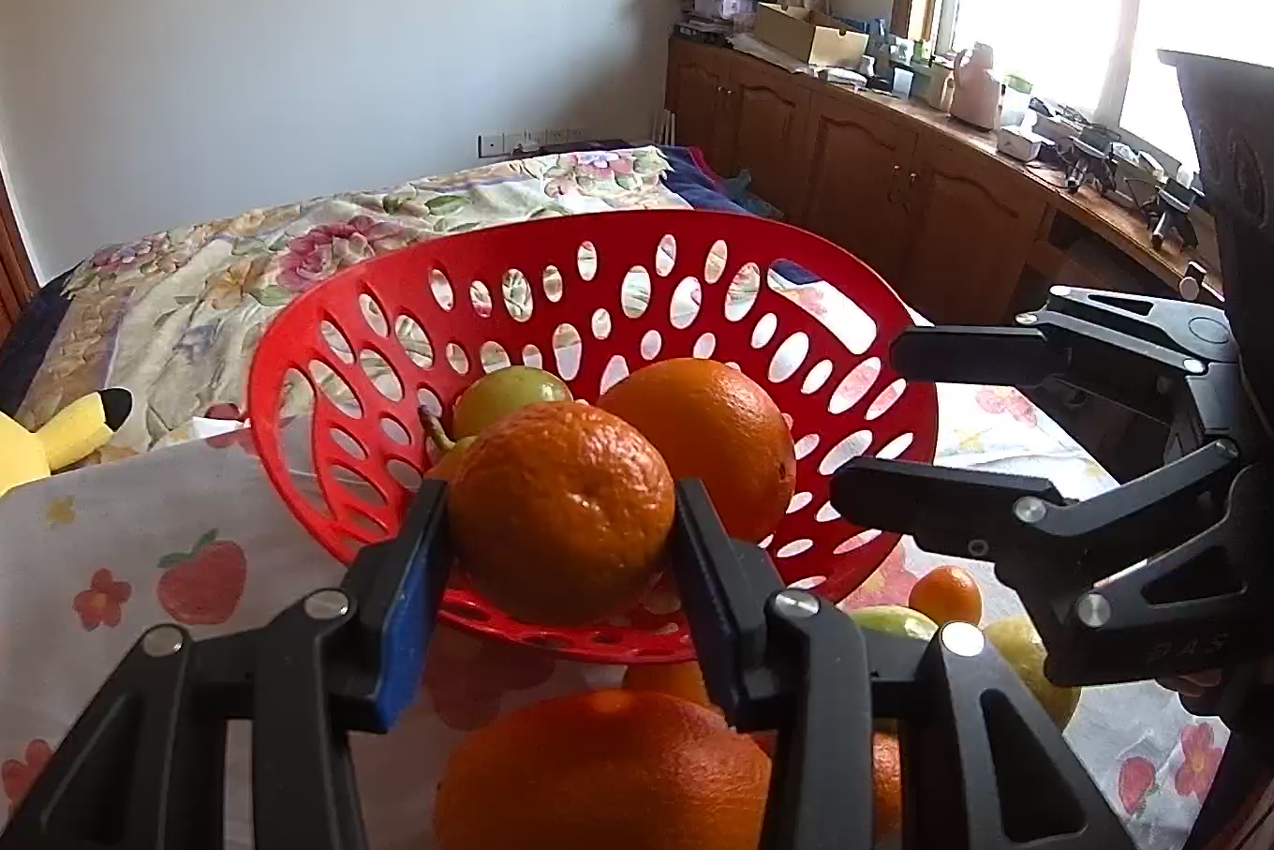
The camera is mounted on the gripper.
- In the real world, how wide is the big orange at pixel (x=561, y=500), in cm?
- around 4.0 cm
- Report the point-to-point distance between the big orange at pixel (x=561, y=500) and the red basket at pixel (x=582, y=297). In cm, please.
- around 21.1 cm
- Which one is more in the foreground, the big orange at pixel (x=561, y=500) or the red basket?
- the big orange
